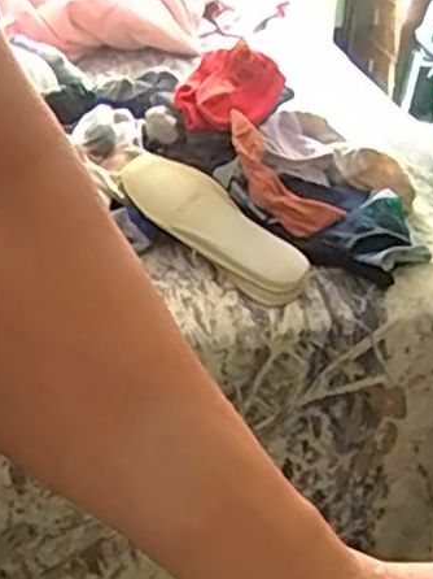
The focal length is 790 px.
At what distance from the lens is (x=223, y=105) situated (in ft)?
3.00

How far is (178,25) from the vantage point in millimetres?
1331

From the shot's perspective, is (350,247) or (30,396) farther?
(350,247)

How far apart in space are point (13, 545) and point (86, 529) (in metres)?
0.08

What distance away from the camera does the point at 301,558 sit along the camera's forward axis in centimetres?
32.9

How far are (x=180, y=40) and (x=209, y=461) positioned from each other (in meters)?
1.11

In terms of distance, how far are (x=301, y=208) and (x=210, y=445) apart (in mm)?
536

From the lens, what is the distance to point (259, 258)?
80.4cm

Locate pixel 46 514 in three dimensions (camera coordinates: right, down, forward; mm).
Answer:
(-181, 238, 835)

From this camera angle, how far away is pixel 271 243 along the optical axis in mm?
814

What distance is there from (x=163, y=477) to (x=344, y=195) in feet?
2.02

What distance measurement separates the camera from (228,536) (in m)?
0.32

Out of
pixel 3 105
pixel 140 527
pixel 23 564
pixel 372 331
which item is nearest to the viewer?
pixel 3 105

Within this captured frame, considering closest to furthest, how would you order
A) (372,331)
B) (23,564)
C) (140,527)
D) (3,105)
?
(3,105) < (140,527) < (372,331) < (23,564)

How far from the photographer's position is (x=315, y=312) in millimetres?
782

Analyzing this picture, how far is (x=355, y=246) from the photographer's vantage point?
2.626 ft

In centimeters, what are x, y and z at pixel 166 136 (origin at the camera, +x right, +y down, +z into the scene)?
(-5.9, -17.8, 92.6)

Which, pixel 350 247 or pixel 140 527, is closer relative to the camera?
pixel 140 527

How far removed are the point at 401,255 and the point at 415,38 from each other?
2207 mm

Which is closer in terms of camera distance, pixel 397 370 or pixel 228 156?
pixel 397 370

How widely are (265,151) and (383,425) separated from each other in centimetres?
32.0

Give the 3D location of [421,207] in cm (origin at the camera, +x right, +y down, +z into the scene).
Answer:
(23.3, -9.4, 91.4)

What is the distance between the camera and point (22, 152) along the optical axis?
0.957 ft
